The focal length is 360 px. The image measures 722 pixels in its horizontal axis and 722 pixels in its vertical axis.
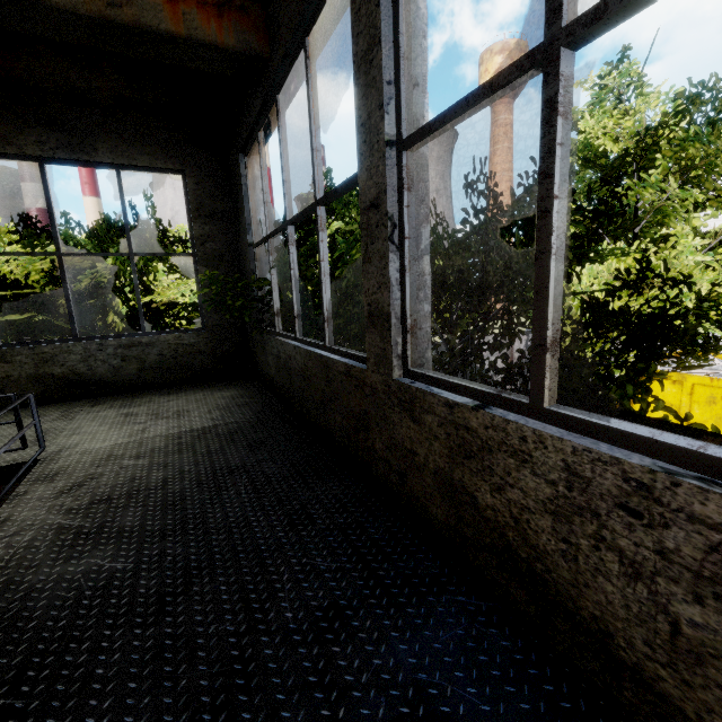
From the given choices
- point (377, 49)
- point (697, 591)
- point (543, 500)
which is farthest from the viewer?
point (377, 49)

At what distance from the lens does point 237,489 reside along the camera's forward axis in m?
2.81

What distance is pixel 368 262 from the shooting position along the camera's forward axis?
2340 millimetres

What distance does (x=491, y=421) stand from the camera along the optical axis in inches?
61.6

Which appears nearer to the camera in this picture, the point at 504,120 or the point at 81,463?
the point at 81,463

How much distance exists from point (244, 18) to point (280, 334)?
3205mm

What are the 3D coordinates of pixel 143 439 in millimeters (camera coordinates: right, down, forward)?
(-2364, 853, 3930)

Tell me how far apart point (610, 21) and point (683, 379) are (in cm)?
1545

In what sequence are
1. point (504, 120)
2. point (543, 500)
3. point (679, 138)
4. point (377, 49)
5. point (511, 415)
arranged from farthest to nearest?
point (504, 120)
point (679, 138)
point (377, 49)
point (511, 415)
point (543, 500)

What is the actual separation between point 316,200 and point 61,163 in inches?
186

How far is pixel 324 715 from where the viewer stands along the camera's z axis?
50.0 inches

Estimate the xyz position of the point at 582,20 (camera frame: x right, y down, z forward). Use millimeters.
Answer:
(682, -1046, 1110)

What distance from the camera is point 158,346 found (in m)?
6.09

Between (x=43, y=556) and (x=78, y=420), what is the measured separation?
3.14 metres

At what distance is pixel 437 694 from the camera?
1.32m

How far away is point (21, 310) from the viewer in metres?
9.81

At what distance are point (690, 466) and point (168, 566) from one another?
7.88 ft

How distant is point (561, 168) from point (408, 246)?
932 mm

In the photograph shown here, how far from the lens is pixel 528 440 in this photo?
1.41 meters

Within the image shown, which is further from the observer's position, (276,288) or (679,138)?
(679,138)

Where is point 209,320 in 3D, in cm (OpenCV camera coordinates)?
(-269, -71, 639)

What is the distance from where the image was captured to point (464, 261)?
616cm

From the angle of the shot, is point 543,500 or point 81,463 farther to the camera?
point 81,463
